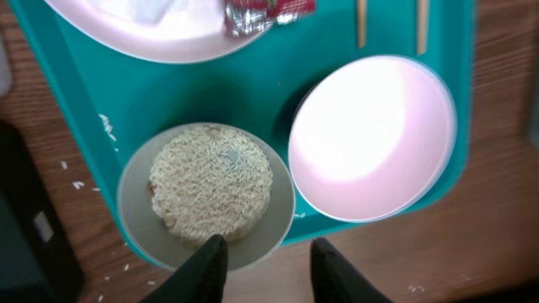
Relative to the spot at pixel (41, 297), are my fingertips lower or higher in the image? Higher
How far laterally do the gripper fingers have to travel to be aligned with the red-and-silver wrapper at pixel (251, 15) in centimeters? Left 1 cm
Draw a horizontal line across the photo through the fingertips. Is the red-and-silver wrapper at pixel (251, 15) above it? Yes
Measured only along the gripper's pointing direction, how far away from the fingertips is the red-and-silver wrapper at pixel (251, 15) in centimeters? Around 12 cm
